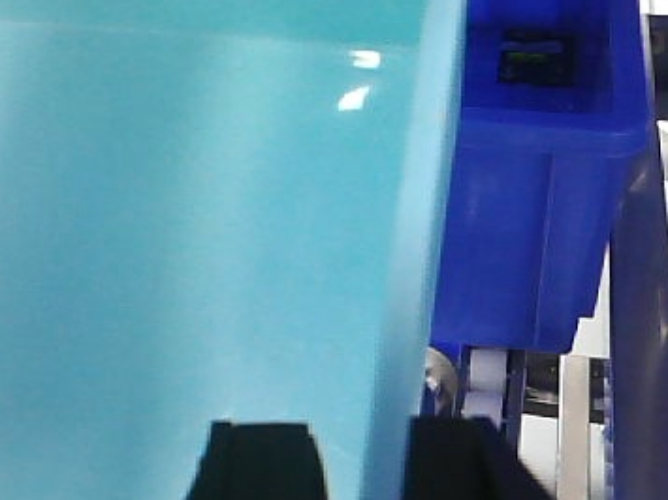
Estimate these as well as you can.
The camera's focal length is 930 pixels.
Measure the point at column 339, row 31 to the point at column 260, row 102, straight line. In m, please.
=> It's about 0.031m.
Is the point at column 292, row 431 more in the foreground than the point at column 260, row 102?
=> yes
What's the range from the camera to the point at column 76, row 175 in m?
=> Close to 0.232m.
